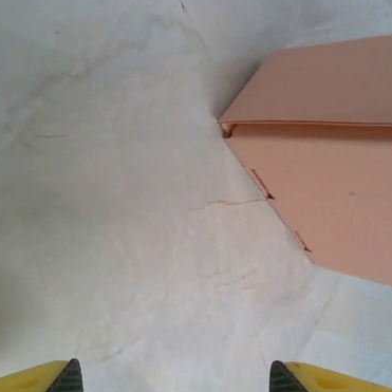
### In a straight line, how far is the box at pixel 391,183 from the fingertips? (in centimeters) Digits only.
8.2

